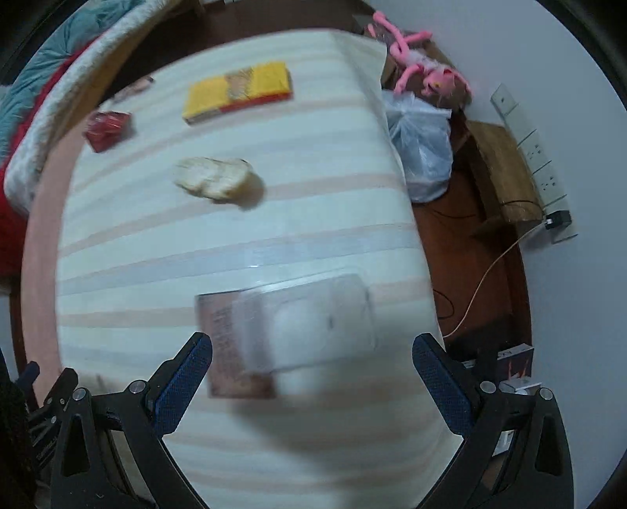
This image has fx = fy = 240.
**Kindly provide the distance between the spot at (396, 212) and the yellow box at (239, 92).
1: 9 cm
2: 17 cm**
2

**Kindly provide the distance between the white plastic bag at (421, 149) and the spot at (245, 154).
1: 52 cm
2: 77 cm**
1

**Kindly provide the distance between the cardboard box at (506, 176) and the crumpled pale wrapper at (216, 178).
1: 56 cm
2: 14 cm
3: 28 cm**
1

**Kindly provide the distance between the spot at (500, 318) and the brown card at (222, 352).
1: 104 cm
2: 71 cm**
2

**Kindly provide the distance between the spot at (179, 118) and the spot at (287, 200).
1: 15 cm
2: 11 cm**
1

